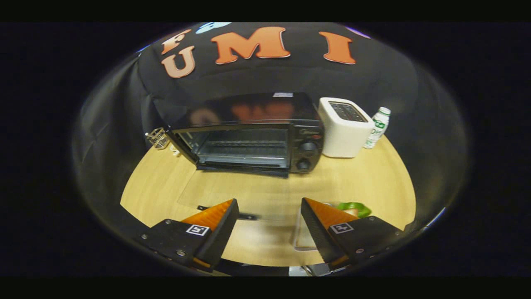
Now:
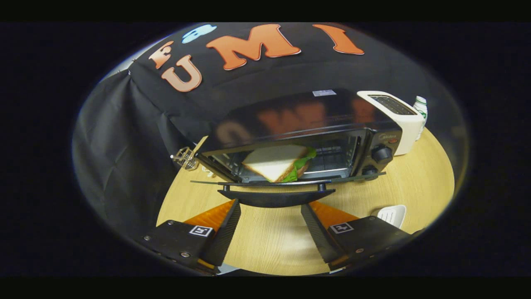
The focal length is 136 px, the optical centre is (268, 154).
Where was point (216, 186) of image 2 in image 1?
[178, 165]
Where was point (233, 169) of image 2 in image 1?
[194, 148]
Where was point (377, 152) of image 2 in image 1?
[302, 145]
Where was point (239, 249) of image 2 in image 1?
hidden
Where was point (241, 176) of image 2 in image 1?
[199, 155]
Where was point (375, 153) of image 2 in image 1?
[300, 145]
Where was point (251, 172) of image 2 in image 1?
[208, 153]
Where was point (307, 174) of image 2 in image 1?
[252, 158]
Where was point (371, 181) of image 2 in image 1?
[308, 173]
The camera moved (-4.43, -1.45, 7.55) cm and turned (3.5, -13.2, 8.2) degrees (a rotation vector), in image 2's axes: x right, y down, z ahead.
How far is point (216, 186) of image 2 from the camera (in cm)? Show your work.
In image 1: (178, 165)
Lens distortion: too large to triangulate
Estimated depth ≈ 45.1 cm
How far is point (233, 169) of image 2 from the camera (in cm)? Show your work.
In image 1: (194, 148)
Lens distortion: too large to triangulate
Estimated depth ≈ 34.9 cm
